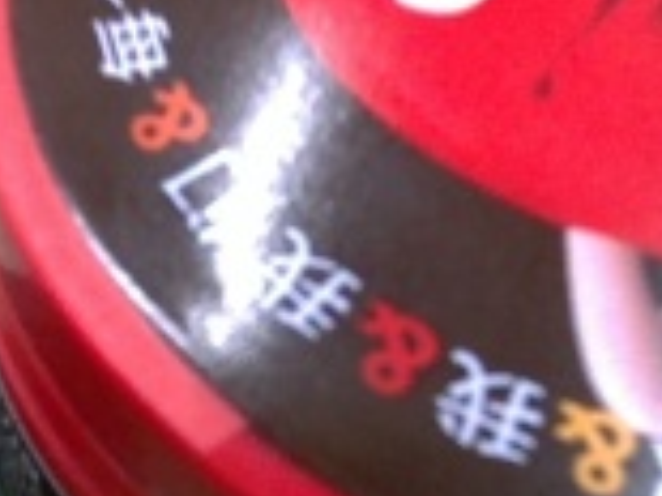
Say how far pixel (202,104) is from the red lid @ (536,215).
1.4 centimetres
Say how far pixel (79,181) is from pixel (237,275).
0.7 centimetres
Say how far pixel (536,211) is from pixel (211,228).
1.3 centimetres
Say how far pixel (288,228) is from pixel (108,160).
0.7 centimetres
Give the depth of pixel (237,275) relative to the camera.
3.4 centimetres
